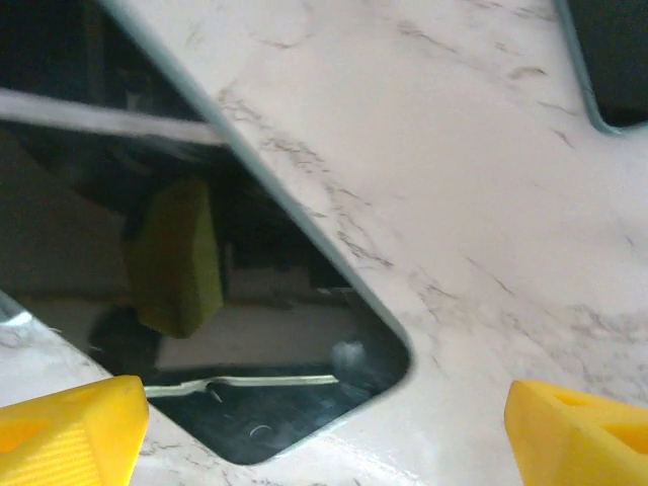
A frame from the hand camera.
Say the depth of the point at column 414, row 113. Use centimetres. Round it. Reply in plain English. About 19 centimetres from the camera.
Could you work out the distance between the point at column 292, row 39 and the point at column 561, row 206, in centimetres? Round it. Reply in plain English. roughly 15 centimetres
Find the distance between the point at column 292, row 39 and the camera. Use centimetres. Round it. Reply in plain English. Around 20 centimetres.
